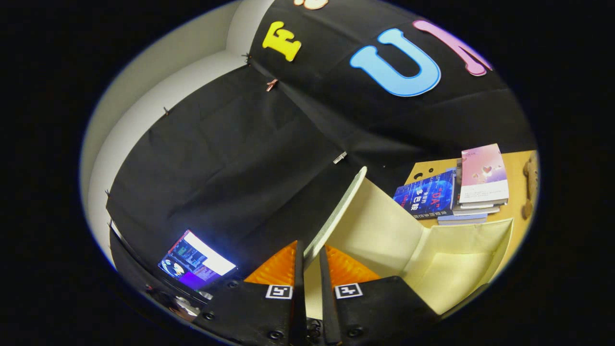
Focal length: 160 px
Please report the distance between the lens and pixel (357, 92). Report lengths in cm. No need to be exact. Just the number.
64
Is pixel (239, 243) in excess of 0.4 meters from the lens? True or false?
True
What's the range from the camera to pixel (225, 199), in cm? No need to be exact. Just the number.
76
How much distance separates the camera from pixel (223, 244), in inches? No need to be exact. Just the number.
28
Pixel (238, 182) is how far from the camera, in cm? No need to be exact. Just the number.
78
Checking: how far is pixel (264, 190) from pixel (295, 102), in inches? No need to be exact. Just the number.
26
